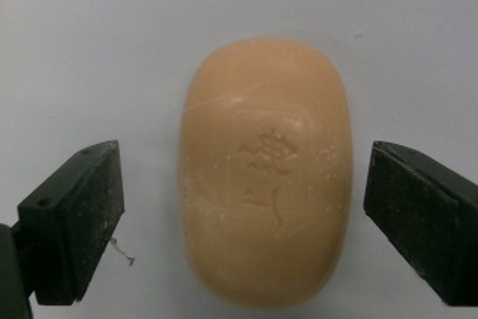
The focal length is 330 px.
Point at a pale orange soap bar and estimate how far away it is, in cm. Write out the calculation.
Pixel: (265, 150)
Endpoints: (179, 173), (351, 173)
Apparent size = 351 - 179 = 172 px
Physical size: about 5.4 cm
Depth = focal length * physical size / apparent size = 330 * 5.4 / 172 = 10.4 cm
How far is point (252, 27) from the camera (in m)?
0.119
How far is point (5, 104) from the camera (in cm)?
12.9
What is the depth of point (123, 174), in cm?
12.6
